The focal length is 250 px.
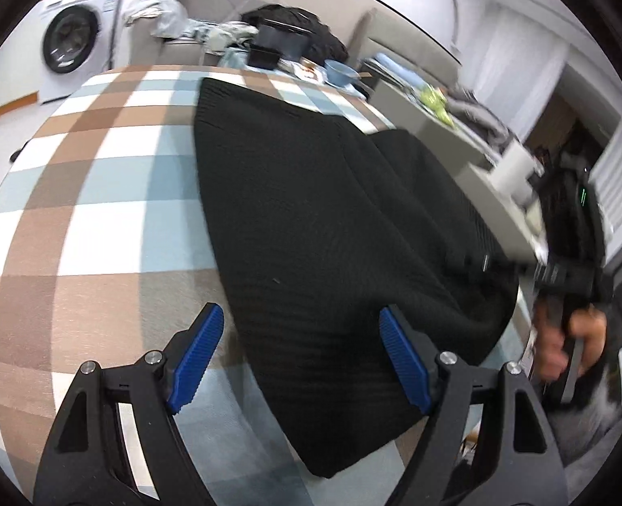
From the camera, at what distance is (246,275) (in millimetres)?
137

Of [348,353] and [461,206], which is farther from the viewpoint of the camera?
[461,206]

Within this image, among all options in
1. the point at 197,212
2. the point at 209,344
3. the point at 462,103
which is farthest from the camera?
the point at 462,103

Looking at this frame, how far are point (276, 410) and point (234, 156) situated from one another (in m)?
0.179

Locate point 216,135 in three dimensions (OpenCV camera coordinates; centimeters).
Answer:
(-8.3, -10.4, 19.1)

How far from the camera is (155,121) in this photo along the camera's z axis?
0.219 metres

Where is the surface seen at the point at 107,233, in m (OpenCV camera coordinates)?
(-0.142, -0.012, 0.131)

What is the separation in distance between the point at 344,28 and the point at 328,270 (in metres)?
2.835

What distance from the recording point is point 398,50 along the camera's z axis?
6.681ft

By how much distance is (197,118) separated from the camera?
19.8 centimetres

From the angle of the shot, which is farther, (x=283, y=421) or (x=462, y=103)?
(x=462, y=103)

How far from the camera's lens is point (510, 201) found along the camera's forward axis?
42.8cm

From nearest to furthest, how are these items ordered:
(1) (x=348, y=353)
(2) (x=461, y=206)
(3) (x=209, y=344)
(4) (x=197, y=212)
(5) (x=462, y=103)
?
(3) (x=209, y=344) < (1) (x=348, y=353) < (4) (x=197, y=212) < (2) (x=461, y=206) < (5) (x=462, y=103)

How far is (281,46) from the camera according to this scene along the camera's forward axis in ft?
2.771

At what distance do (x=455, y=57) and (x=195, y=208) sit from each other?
4301 mm

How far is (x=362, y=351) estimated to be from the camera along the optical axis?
0.130 m

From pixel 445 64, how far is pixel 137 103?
12.972 feet

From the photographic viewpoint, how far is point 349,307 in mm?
143

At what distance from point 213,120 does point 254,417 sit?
0.792 ft

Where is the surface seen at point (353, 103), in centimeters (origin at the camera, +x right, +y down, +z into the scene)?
(10.6, -36.0, 52.1)

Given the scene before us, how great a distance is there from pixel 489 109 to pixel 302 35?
79.56 inches

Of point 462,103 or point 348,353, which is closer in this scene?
point 348,353

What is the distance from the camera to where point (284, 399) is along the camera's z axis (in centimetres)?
10.9
